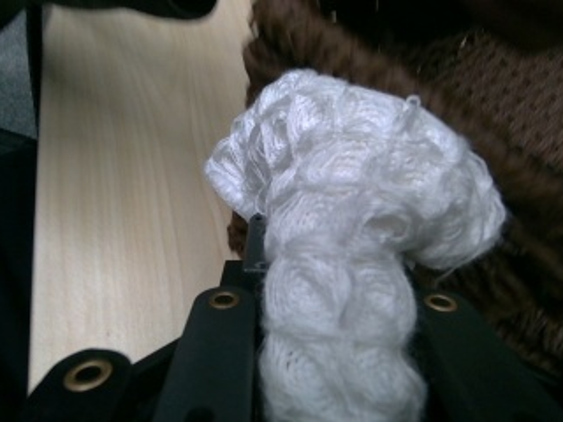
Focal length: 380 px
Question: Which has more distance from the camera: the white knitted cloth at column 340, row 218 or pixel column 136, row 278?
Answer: pixel column 136, row 278

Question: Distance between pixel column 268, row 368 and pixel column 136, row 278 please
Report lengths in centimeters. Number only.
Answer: 11.9

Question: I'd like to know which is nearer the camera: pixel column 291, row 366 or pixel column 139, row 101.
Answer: pixel column 291, row 366

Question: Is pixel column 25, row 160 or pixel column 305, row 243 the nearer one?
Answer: pixel column 305, row 243

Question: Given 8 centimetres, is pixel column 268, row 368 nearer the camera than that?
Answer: yes

